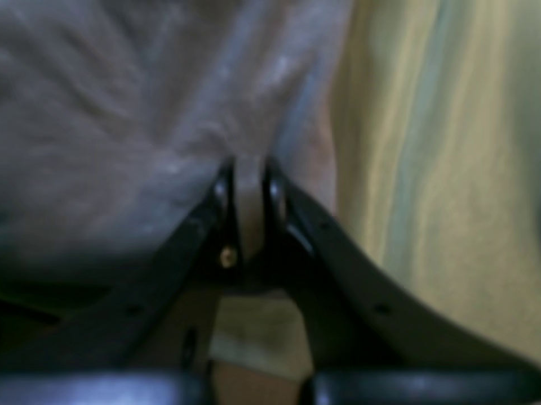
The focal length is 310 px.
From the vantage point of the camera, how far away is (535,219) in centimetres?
14.5

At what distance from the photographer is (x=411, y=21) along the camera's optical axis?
0.520ft

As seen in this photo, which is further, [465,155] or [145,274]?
[465,155]

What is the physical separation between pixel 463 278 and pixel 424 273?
1.8 centimetres

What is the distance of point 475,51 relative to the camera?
0.156m

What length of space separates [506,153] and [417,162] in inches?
1.67

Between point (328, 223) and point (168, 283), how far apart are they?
4.4cm

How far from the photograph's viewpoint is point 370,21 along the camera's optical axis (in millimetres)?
159

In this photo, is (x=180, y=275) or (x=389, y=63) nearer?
(x=180, y=275)

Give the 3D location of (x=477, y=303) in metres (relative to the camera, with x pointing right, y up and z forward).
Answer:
(0.093, -0.045, 0.141)

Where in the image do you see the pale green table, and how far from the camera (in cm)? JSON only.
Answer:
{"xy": [463, 169], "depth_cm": 14.8}

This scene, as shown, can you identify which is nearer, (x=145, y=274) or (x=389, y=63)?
(x=145, y=274)

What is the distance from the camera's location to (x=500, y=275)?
0.143m

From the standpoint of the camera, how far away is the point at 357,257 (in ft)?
0.235

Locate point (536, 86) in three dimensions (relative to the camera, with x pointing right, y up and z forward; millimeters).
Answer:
(129, 56, 153)

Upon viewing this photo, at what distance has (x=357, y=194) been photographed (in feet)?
0.479

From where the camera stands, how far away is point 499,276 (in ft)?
0.467

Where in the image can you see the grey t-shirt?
(68,141)
